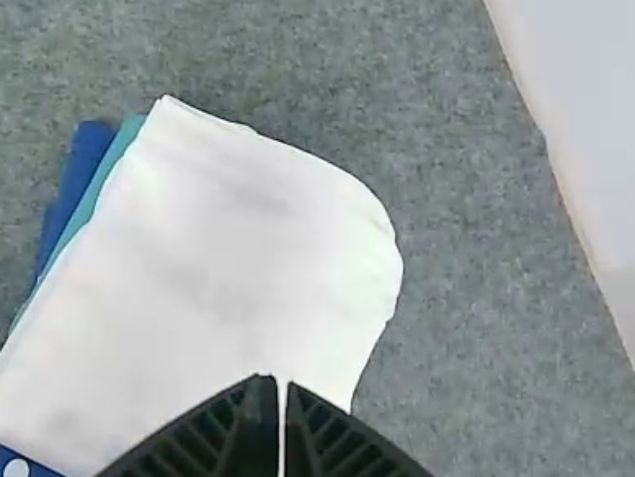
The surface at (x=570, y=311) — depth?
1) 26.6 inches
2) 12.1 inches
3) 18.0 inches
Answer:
3) 18.0 inches
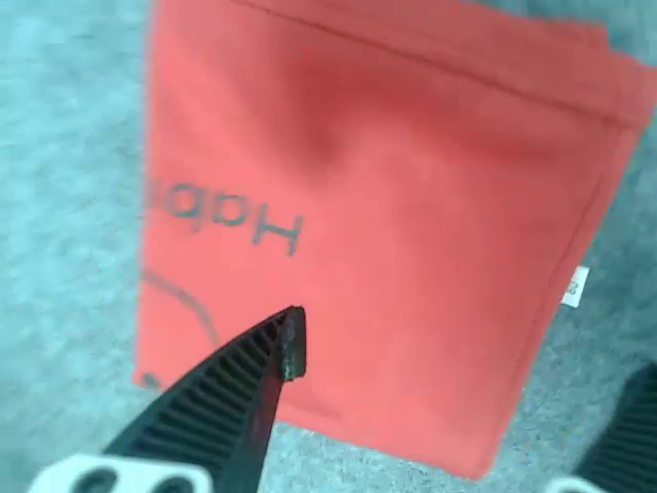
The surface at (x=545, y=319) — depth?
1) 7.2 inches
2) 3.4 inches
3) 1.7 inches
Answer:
1) 7.2 inches
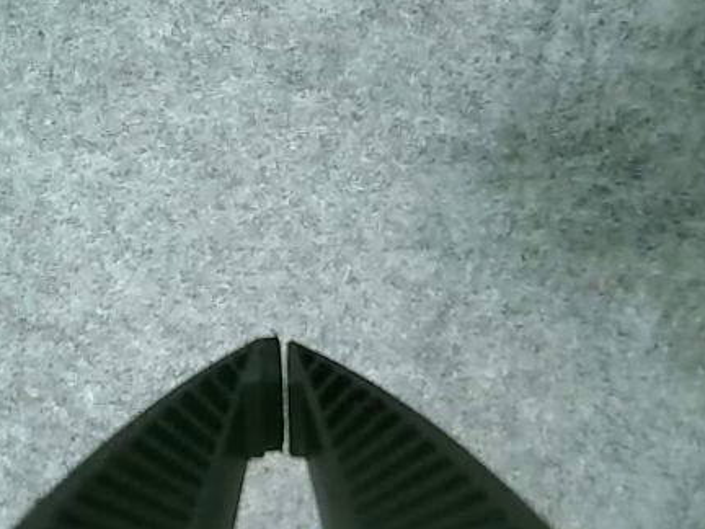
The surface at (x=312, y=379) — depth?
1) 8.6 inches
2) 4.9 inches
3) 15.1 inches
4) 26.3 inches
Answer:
2) 4.9 inches
